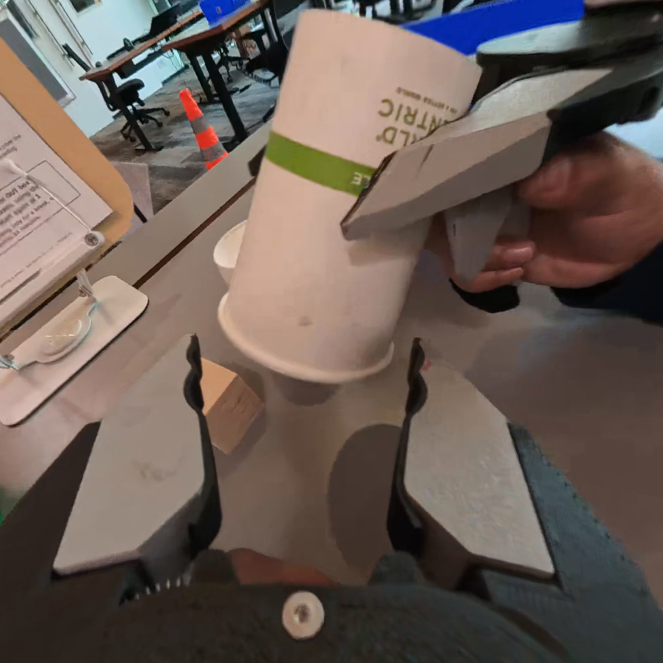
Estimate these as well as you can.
Give me the direct distance from the white stand near (117,305) to the cup near (332,228). I need it in centimetres. Just the number.
Answer:
46.8
Compute the norm of the vector from the grey table near (570,402) to the surface at (357,88). I need it in centimetres. Just the number.
Answer:
22.0
closest to cam between the grey table near (570,402) and the cup near (332,228)?
Answer:
cup
